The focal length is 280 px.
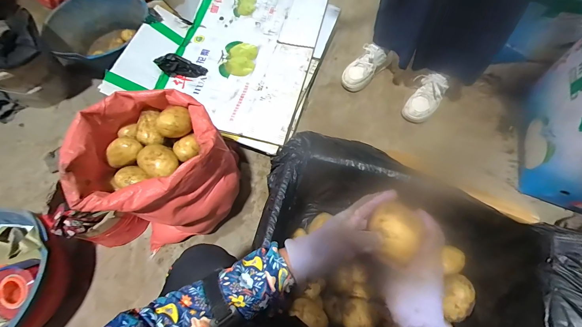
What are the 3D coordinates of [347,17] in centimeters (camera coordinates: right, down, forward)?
(25.0, -65.0, 123.8)

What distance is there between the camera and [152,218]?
0.63m

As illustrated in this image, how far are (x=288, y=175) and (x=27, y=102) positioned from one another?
132.1 cm

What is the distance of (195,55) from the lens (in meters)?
1.05

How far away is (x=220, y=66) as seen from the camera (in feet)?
3.37

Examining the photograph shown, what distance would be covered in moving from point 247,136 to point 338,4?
85.0 cm

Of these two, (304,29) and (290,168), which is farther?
(304,29)

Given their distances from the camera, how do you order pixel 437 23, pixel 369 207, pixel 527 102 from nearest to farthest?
pixel 369 207, pixel 437 23, pixel 527 102

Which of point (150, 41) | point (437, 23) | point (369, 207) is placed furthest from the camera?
point (150, 41)

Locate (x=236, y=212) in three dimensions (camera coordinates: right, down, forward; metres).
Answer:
(-0.182, 0.163, 0.925)

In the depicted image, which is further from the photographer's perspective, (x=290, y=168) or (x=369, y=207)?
(x=290, y=168)

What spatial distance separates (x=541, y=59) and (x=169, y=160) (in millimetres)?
1301

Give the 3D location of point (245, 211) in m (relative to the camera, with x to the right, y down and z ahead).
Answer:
(-0.149, 0.158, 0.916)

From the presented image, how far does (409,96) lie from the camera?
105.2 centimetres

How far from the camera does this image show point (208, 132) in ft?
2.04

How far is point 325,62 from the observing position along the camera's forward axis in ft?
3.78

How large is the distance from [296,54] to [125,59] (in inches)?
24.42

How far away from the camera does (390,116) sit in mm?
1021

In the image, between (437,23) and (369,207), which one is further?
(437,23)

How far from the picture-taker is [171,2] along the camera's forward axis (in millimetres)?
1032

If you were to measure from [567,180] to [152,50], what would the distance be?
1.41m

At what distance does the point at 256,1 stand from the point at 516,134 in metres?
1.07

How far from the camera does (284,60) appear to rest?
1.04 metres
